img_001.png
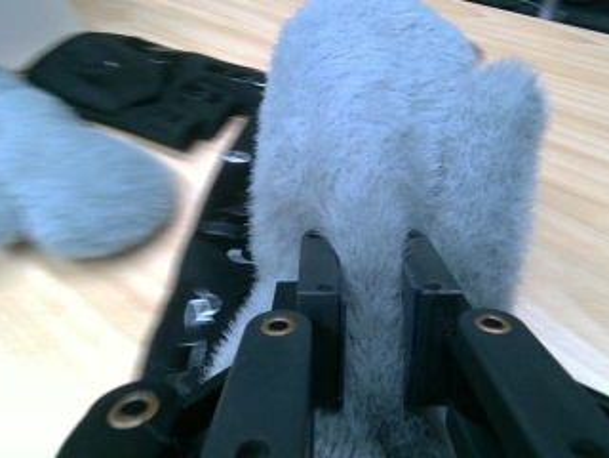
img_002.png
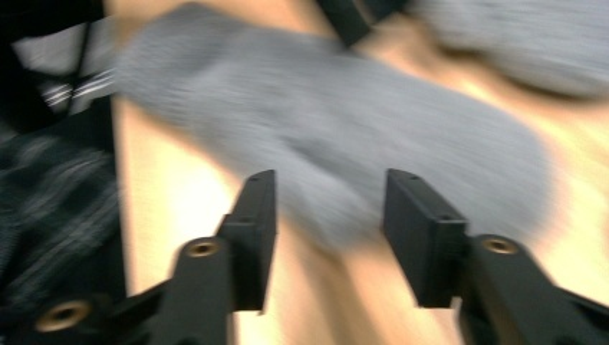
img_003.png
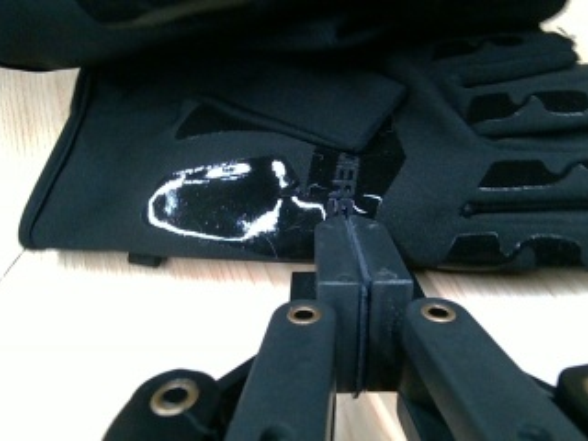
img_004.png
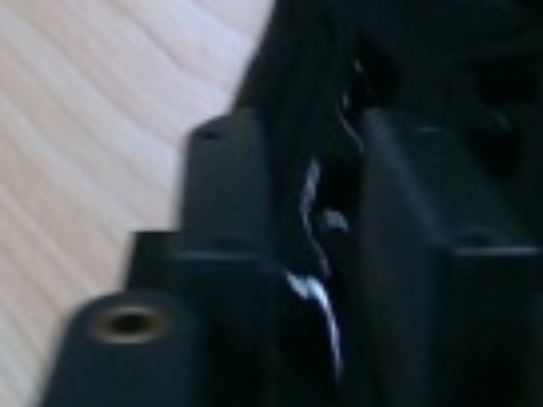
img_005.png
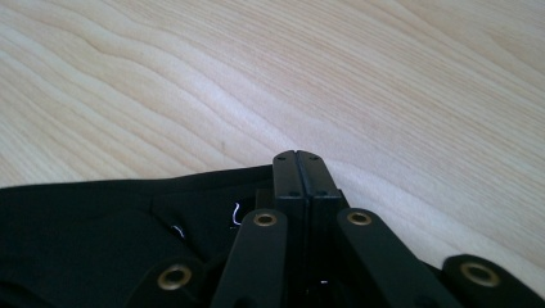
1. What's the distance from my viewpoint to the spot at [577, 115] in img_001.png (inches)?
10.3 inches, roughly.
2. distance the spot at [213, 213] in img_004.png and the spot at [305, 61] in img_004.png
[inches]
About 3.4 inches apart.
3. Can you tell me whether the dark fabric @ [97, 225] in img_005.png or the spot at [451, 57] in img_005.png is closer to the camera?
The dark fabric @ [97, 225] in img_005.png, it seems.
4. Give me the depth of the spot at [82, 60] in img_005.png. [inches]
I'd say 6.1 inches.
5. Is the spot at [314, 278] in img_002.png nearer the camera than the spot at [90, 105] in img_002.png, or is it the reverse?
The spot at [314, 278] in img_002.png is nearer.
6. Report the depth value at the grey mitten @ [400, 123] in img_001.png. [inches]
Depth: 4.4 inches.
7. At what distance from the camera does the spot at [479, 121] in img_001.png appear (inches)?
Estimated at 4.4 inches.
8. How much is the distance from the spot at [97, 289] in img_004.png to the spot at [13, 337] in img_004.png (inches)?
approx 0.6 inches
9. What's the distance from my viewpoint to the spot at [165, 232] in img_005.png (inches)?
Roughly 3.7 inches.
